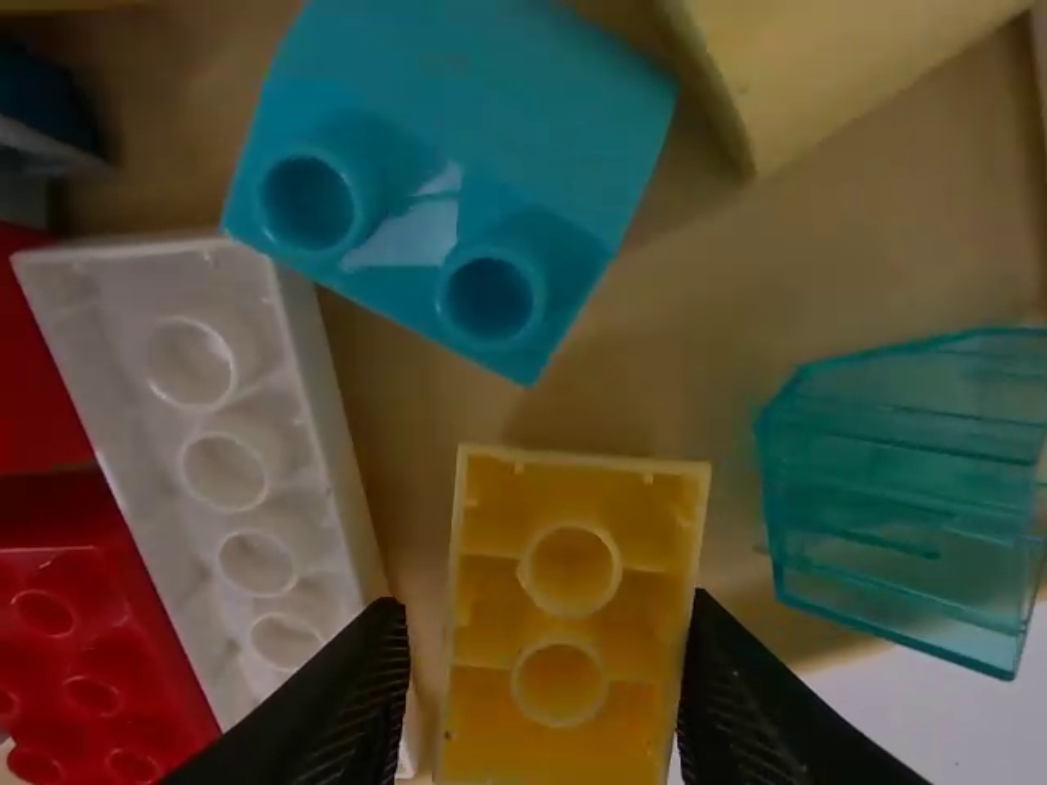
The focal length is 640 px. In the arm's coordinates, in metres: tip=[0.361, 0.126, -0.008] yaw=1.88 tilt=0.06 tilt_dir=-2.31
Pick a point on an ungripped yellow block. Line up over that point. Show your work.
Ungripped yellow block: at (563, 630)
Where the gripper would land: (540, 630)
Gap right in the image ≈ 0.002 m
Gap up in the image ≈ 0.011 m
Image right, in the arm's axes = (cos(yaw), sin(yaw)) = (cos(1.88), sin(1.88)) = (-0.304, 0.953)
Image up, in the arm's axes = (-sin(yaw), cos(yaw)) = (-0.953, -0.304)
Move = gap right × image right + gap up × image up = 0.002 × (-0.304, 0.953) + 0.011 × (-0.953, -0.304) = (-0.011, -0.001) m
New position = tip + move = (0.361, 0.126) + (-0.011, -0.001) = (0.350, 0.125) m
Distance to move = √((-0.011)² + (-0.001)²) = 0.011 m
Already lined up (within 0.02 m)? 0.011 < 0.02, so yes
